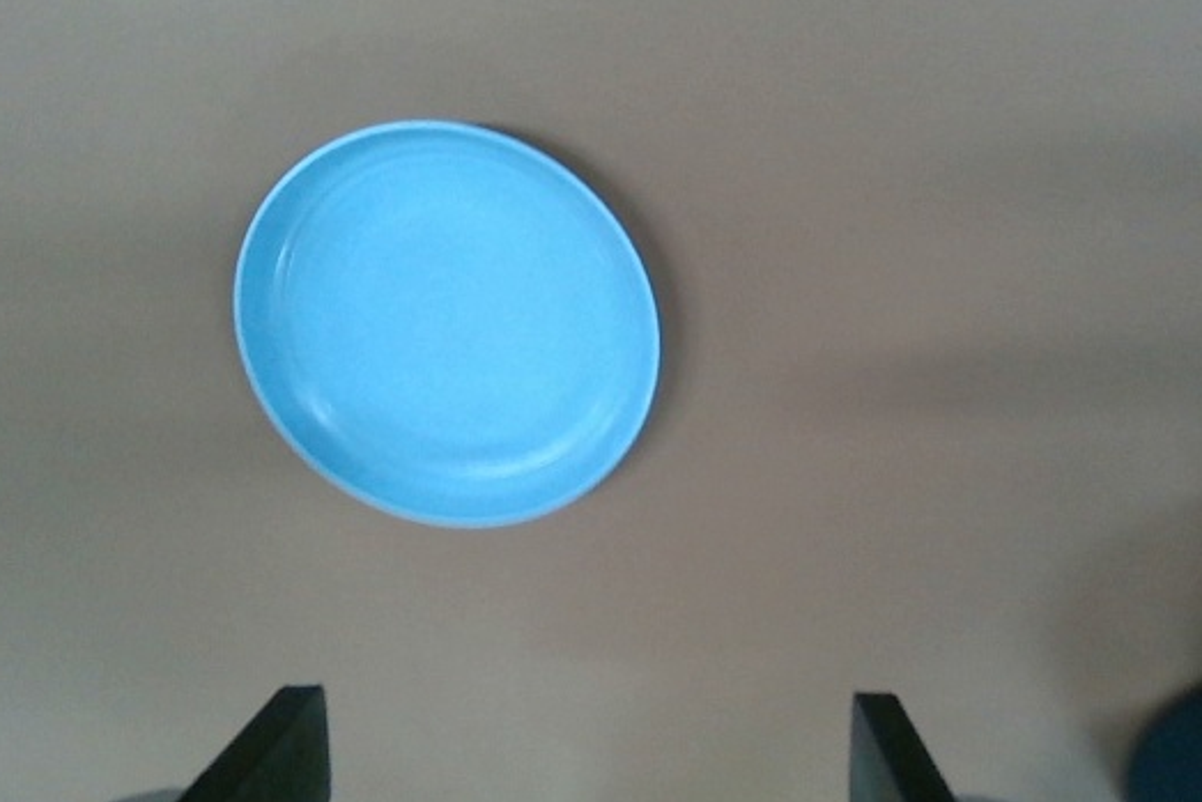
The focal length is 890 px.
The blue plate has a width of 20 cm.
